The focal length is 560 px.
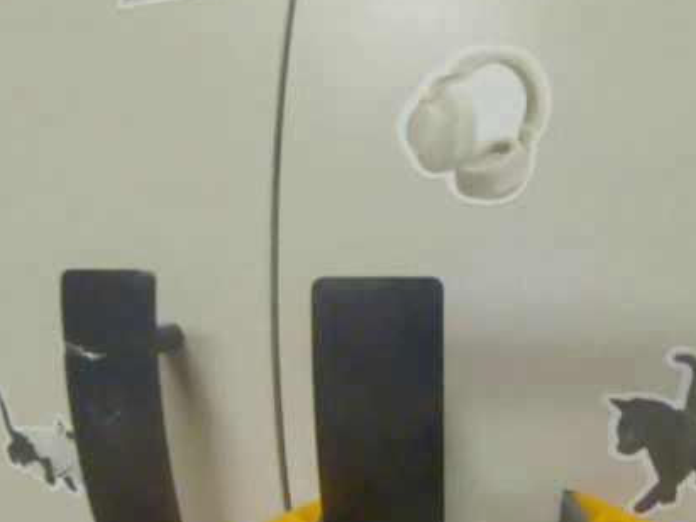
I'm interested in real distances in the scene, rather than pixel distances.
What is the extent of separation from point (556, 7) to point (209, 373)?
17.6 cm

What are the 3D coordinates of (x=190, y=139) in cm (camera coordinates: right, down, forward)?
(-5.5, -4.6, 17.7)

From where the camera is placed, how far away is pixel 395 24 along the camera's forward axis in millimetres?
161

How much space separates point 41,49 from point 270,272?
6.24 inches

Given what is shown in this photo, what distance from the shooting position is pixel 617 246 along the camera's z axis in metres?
0.144

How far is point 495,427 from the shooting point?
14.9 centimetres

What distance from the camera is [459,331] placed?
151mm

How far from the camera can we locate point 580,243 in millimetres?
147

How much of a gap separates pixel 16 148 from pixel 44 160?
0.83 inches

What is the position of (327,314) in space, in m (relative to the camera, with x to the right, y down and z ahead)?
(-0.005, 0.014, 0.123)

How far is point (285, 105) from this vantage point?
169 mm

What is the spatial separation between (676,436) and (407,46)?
16.2 cm

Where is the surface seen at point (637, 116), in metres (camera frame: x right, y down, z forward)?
(0.086, -0.051, 0.143)

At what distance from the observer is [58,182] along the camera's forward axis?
0.187m

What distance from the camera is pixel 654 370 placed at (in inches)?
5.47

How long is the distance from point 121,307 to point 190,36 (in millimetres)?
115

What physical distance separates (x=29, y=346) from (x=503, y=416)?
17.5 cm

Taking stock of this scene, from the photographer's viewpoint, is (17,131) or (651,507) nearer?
(651,507)

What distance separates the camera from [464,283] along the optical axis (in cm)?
15.3

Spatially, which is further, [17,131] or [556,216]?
[17,131]
